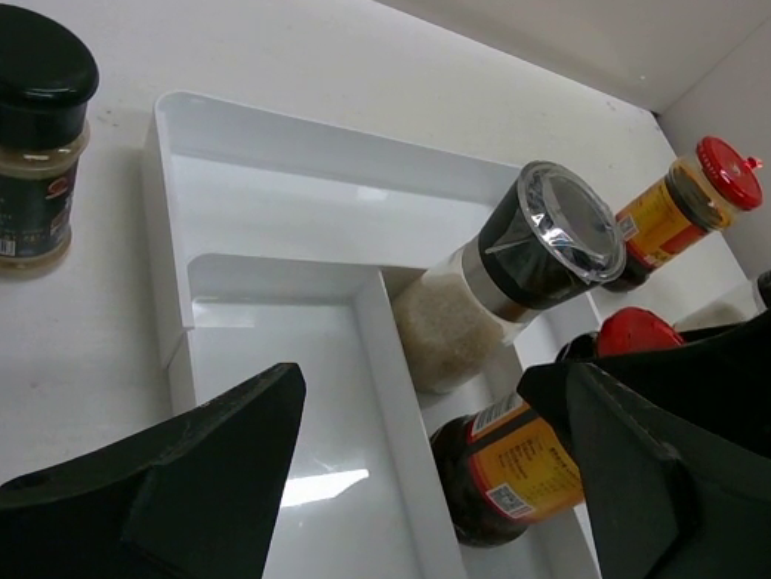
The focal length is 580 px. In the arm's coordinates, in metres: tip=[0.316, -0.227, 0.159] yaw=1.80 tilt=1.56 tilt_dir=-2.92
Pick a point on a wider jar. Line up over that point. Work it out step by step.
Wider jar: at (42, 70)
Where the gripper would land: (251, 527)
Error right in the image ≈ -0.121 m
Error up in the image ≈ 0.090 m
Image right, in the arm's axes = (cos(yaw), sin(yaw)) = (cos(1.80), sin(1.80)) = (-0.227, 0.974)
Image up, in the arm's axes = (-sin(yaw), cos(yaw)) = (-0.974, -0.227)
Move = error right × image right + error up × image up = -0.121 × (-0.227, 0.974) + 0.090 × (-0.974, -0.227) = (-0.060, -0.138) m
New position = tip + move = (0.316, -0.227) + (-0.060, -0.138) = (0.256, -0.365) m
Length of the move = √((-0.060)² + (-0.138)²) = 0.150 m
Already lined up (within 0.02 m)? 0.150 ≥ 0.02, so no
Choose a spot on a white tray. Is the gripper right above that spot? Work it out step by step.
White tray: at (281, 218)
Where the gripper would land: (251, 527)
Error right in the image ≈ -0.022 m (as if seen from straight overhead; perspective puts the point's pixel right of the landing spot)
Error up in the image ≈ 0.171 m
Image right, in the arm's axes = (cos(yaw), sin(yaw)) = (cos(1.80), sin(1.80)) = (-0.227, 0.974)
Image up, in the arm's axes = (-sin(yaw), cos(yaw)) = (-0.974, -0.227)
Move = error right × image right + error up × image up = -0.022 × (-0.227, 0.974) + 0.171 × (-0.974, -0.227) = (-0.162, -0.060) m
New position = tip + move = (0.316, -0.227) + (-0.162, -0.060) = (0.154, -0.287) m
Length of the move = √((-0.162)² + (-0.060)²) = 0.173 m
Lined up (within 0.02 m)? 0.173 ≥ 0.02, so no
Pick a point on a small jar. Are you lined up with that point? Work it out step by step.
Small jar: at (709, 185)
Where the gripper would land: (251, 527)
Error right in the image ≈ 0.237 m
Error up in the image ≈ 0.249 m
Image right, in the arm's axes = (cos(yaw), sin(yaw)) = (cos(1.80), sin(1.80)) = (-0.227, 0.974)
Image up, in the arm's axes = (-sin(yaw), cos(yaw)) = (-0.974, -0.227)
Move = error right × image right + error up × image up = 0.237 × (-0.227, 0.974) + 0.249 × (-0.974, -0.227) = (-0.296, 0.174) m
New position = tip + move = (0.316, -0.227) + (-0.296, 0.174) = (0.020, -0.053) m
Length of the move = √((-0.296)² + 0.174²) = 0.343 m
Lined up (within 0.02 m)? 0.343 ≥ 0.02, so no
